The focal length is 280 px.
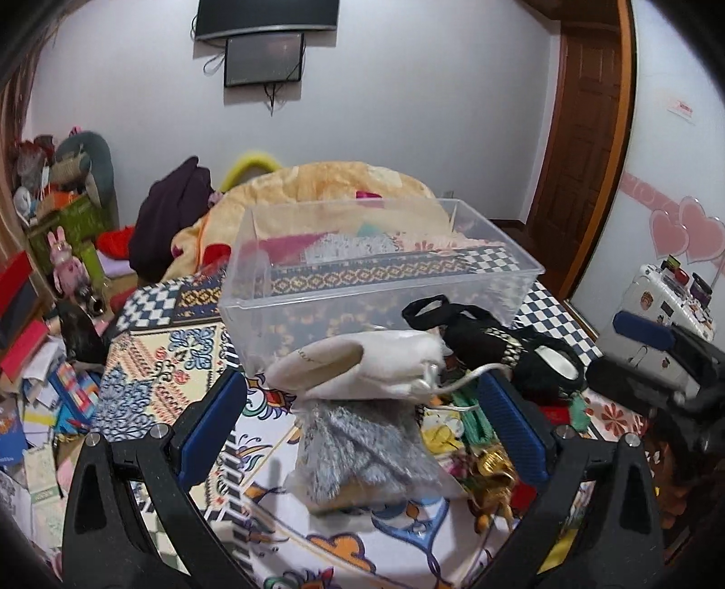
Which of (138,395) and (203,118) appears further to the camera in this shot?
(203,118)

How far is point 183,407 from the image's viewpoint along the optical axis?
168 mm

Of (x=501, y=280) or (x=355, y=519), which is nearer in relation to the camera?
(x=355, y=519)

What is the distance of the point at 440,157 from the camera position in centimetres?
163.6

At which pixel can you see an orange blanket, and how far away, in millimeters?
(326, 186), 759 millimeters

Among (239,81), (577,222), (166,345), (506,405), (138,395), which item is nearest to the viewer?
(506,405)

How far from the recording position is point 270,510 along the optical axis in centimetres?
12.2

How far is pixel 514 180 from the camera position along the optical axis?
1.906 m

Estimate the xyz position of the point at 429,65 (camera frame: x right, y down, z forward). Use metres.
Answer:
(0.396, -1.350, 1.208)

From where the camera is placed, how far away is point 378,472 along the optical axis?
0.322 feet

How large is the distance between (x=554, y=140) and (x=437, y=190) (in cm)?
114.1

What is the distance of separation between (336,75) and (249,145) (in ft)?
1.987

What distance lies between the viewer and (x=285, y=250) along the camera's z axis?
30.9cm

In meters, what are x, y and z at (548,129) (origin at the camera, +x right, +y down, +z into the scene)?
(1.500, -1.317, 1.592)

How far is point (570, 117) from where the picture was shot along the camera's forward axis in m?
1.337

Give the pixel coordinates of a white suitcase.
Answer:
(666, 308)

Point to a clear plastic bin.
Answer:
[380,275]

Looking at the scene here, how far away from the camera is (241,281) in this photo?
18.8 cm

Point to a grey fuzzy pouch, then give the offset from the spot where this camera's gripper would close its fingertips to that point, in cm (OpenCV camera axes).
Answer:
[362,452], offset (0.0, 3.3, -2.6)

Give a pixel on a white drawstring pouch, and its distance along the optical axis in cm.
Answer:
(362, 366), 10.7 cm

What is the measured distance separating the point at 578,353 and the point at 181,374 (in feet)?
1.267

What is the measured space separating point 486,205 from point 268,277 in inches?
83.96
